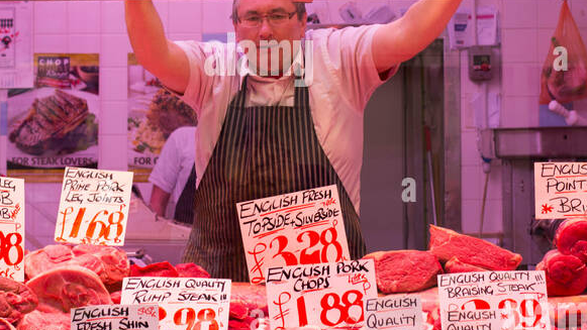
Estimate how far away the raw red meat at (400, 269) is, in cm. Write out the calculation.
Opposite edges: (375, 274), (442, 268)
Actual size ~ 23.1 cm
Size in the image = sqrt((442 - 375)**2 + (274 - 268)**2) = 67 px
Focal length ~ 1000 px
Depth = focal length * actual size / size in the image = 1000 * 23.1 / 67 = 344.8 cm
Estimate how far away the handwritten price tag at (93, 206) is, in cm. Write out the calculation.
Opposite edges: (98, 169), (91, 244)
Actual size ~ 27.8 cm
Size in the image = sqrt((98 - 91)**2 + (244 - 169)**2) = 75 px
Depth = focal length * actual size / size in the image = 1000 * 27.8 / 75 = 370.7 cm
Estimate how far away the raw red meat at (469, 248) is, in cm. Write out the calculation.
Opposite edges: (429, 239), (519, 265)
Actual size ~ 32.4 cm
Size in the image = sqrt((519 - 429)**2 + (265 - 239)**2) = 94 px
Depth = focal length * actual size / size in the image = 1000 * 32.4 / 94 = 344.7 cm
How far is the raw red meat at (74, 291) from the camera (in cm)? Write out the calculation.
Opposite edges: (34, 294), (102, 281)
Actual size ~ 23.2 cm
Size in the image = sqrt((102 - 34)**2 + (294 - 281)**2) = 69 px
Depth = focal length * actual size / size in the image = 1000 * 23.2 / 69 = 336.2 cm
